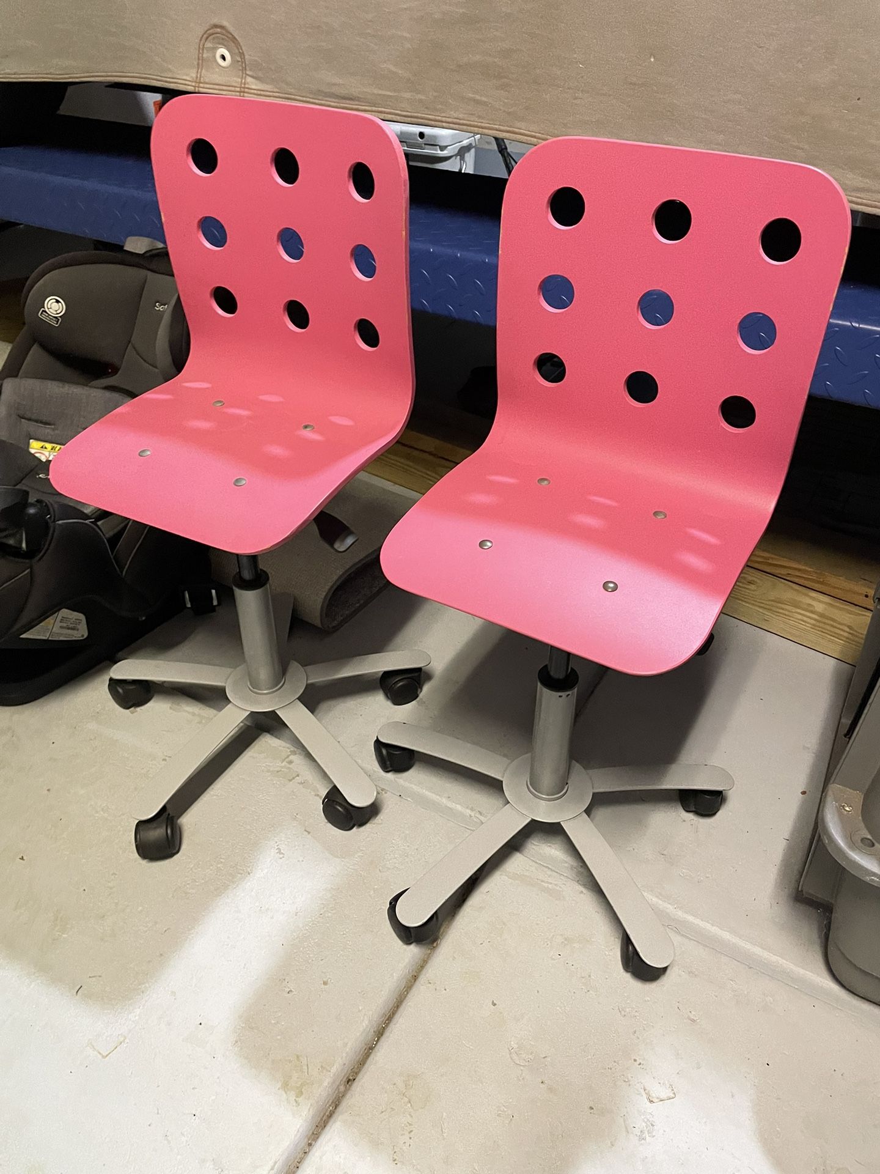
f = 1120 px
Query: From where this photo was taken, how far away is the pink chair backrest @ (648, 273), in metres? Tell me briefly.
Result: 1.21 m or so.
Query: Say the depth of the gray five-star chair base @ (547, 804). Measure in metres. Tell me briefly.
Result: Maybe 1.36 m.
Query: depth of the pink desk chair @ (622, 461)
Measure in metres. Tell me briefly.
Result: 1.31 m from the camera.
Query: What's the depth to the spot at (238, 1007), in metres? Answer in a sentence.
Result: I'd estimate 1.24 m.
